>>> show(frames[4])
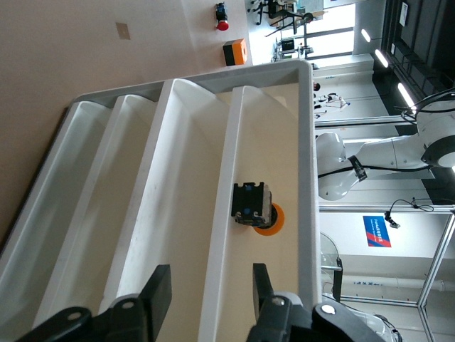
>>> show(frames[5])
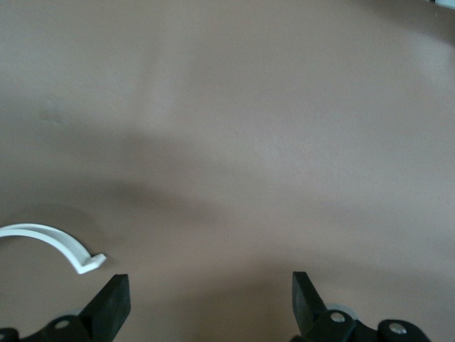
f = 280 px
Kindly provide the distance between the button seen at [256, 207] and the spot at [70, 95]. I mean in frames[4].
The button seen at [256, 207] and the spot at [70, 95] sit about 27.6 cm from each other.

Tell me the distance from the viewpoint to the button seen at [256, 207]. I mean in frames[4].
Looking through the camera, the button seen at [256, 207] is about 23.1 cm away.

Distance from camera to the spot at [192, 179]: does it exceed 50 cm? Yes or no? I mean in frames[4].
No

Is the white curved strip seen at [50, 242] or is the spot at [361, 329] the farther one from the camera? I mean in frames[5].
Seen from the camera, of the white curved strip seen at [50, 242] and the spot at [361, 329] the further one is the white curved strip seen at [50, 242].

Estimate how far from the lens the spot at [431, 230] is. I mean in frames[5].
Looking through the camera, the spot at [431, 230] is about 41.1 cm away.

